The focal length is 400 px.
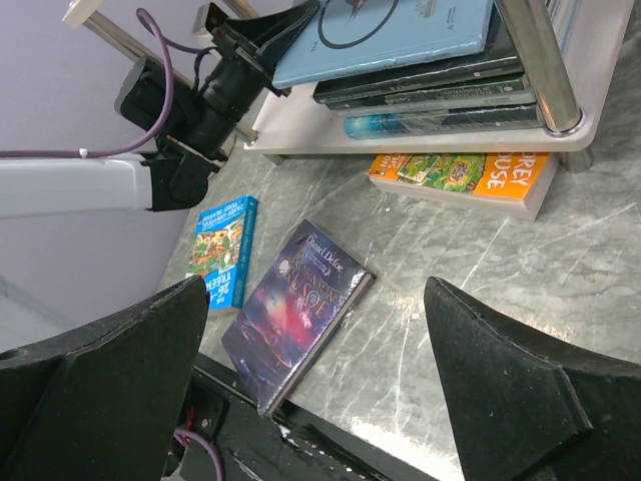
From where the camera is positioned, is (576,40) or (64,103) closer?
(576,40)

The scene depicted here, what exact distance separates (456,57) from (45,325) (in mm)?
486

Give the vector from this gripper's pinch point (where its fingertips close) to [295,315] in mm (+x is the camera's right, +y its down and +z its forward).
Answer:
(-35, 77, 343)

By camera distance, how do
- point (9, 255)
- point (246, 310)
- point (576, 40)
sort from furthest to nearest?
point (9, 255), point (246, 310), point (576, 40)

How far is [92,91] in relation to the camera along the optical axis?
2.397ft

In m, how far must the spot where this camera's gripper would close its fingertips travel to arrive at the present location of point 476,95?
0.256

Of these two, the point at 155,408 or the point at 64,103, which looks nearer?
the point at 155,408

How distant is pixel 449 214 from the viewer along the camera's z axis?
0.430 metres

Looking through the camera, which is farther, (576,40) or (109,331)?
(576,40)

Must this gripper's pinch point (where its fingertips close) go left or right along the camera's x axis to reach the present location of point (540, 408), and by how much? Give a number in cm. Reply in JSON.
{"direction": "right", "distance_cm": 4.2}

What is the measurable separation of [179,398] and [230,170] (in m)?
0.718

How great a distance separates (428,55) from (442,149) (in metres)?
0.115

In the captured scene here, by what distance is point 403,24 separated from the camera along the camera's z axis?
1.093 feet

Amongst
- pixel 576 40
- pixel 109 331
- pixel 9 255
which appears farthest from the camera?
pixel 9 255

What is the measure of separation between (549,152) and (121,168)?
16.34 inches

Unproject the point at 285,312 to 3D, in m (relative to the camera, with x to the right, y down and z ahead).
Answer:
(-0.055, 0.094, 0.505)

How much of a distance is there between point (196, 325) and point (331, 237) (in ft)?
1.316

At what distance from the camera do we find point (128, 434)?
0.303 ft

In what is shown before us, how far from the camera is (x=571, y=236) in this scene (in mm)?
343

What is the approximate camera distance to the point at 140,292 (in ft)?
2.674

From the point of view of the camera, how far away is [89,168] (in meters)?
0.379

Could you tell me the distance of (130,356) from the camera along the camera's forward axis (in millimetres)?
93

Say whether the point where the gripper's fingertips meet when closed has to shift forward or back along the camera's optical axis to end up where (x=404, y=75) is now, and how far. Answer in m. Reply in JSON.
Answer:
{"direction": "forward", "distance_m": 0.192}

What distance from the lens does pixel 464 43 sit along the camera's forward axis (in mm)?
288

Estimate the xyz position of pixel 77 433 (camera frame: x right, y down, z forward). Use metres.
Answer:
(-0.048, 0.037, 0.074)

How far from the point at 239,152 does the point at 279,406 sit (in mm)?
515

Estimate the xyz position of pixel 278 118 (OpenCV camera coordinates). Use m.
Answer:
(-0.078, -0.189, 0.619)
